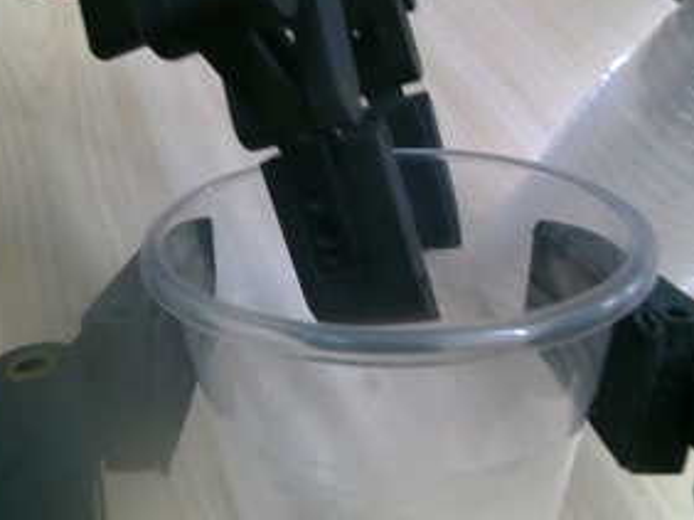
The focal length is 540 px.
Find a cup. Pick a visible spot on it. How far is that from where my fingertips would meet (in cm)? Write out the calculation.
Where the fingertips would meet: at (368, 255), depth ≈ 11.2 cm
Cup: at (409, 420), depth ≈ 6.6 cm
Ahead = object depth - fingertip depth = 6.6 - 11.2 = -4.6 cm
Right of the fingertips ≈ 0.1 cm
Down from the fingertips ≈ 1.8 cm
Distance = √(ahead² + right² + down²) = √((-4.6)² + 0.1² + 1.8²) = 4.9 cm
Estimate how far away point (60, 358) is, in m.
0.065
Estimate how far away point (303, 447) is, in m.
0.070
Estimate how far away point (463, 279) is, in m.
0.136
